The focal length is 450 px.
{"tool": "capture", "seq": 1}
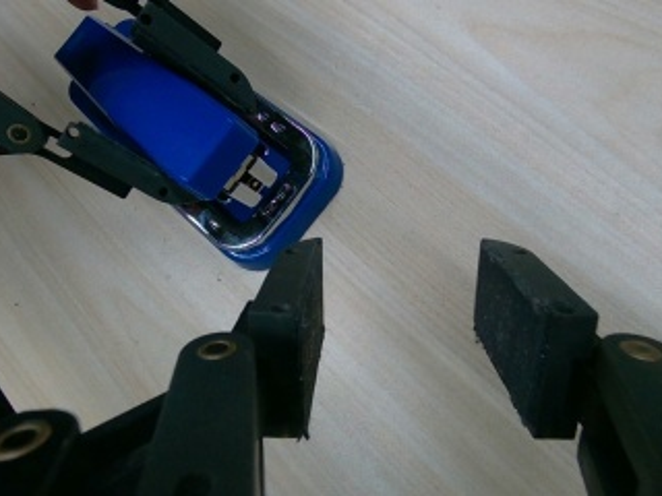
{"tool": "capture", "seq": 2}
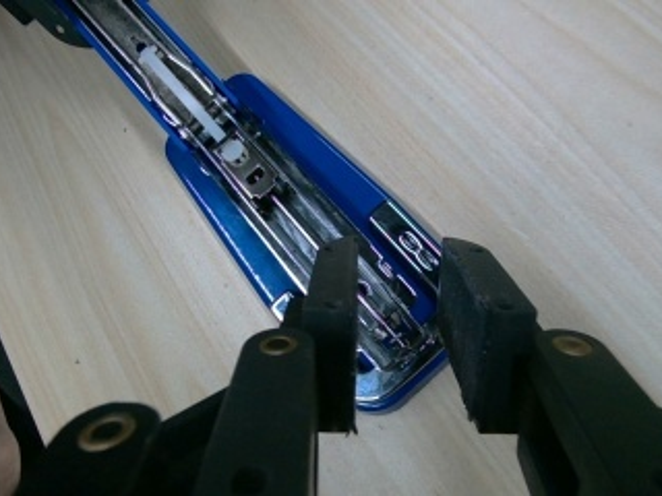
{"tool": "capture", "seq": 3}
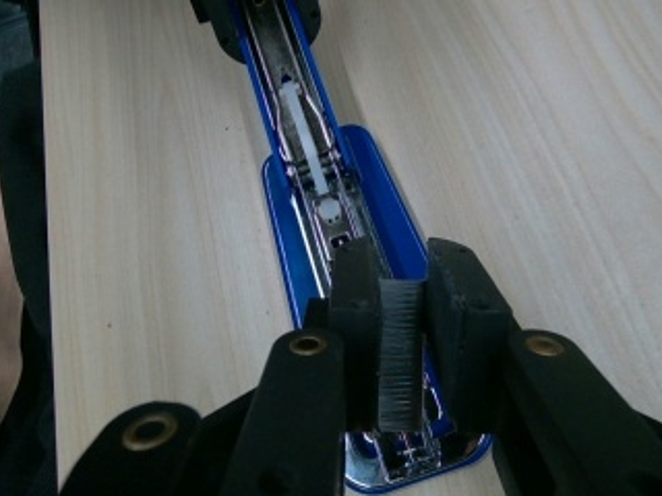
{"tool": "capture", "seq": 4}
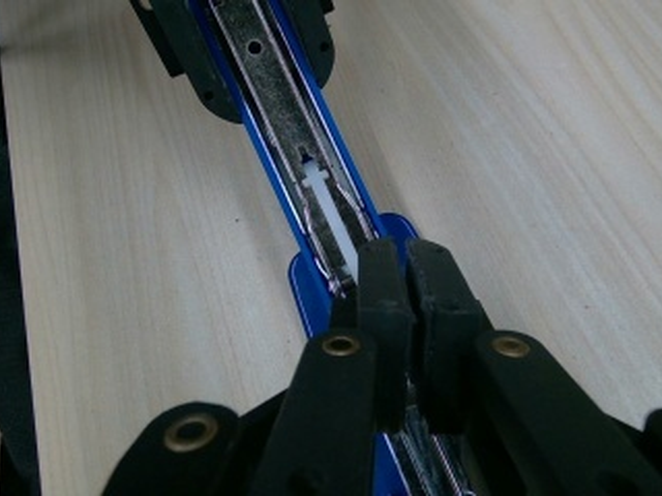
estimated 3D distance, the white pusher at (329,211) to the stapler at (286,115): 32 millimetres.
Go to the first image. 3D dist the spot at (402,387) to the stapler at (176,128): 108 millimetres.
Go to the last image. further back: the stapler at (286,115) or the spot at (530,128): The spot at (530,128).
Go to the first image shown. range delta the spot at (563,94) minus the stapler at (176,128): 27 millimetres.
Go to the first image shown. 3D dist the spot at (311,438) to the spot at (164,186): 98 millimetres.
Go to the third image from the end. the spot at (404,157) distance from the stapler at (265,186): 53 millimetres.
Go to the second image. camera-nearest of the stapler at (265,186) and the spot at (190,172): The stapler at (265,186).
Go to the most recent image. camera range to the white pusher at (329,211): 139 millimetres.
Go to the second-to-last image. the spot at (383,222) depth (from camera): 168 millimetres.
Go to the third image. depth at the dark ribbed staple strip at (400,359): 96 millimetres.
